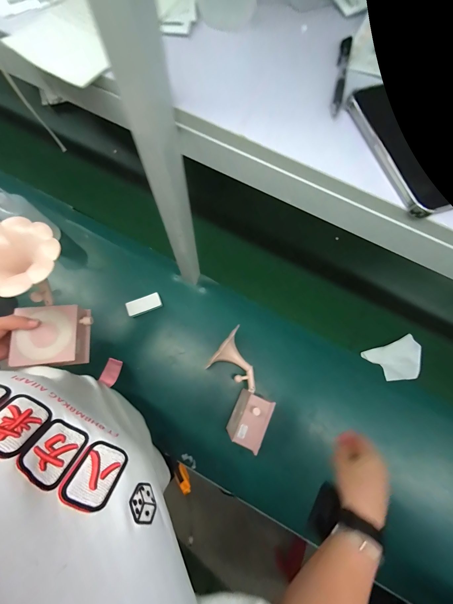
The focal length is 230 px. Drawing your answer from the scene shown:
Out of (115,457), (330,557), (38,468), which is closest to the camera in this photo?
(38,468)

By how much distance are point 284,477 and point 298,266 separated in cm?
55.6

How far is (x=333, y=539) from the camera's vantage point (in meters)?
0.319

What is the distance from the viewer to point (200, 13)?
11.73 inches

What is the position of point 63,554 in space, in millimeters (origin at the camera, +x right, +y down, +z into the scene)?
(-114, 176, 163)

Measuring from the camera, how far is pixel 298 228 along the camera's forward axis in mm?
666

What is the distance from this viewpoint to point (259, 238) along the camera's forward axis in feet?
2.226

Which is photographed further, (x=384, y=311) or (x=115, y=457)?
(x=384, y=311)

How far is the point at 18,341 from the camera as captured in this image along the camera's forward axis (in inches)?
15.78

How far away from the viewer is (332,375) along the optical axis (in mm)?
652

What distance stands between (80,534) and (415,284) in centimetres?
109.0

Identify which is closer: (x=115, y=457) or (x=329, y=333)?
(x=115, y=457)

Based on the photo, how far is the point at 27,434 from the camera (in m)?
0.200

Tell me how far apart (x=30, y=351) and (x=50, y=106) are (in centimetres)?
92.4

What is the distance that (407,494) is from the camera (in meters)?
0.610

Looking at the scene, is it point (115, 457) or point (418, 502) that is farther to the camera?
point (418, 502)

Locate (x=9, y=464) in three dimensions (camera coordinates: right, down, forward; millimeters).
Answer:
(-165, 124, 178)

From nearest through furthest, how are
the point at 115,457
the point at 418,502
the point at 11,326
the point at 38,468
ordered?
the point at 38,468 < the point at 115,457 < the point at 11,326 < the point at 418,502

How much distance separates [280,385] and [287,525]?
29.6cm

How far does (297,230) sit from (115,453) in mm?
645

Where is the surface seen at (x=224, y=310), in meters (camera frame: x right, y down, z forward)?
(-0.007, 0.026, 0.726)

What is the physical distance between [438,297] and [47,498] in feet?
3.707

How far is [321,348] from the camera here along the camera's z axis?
693mm
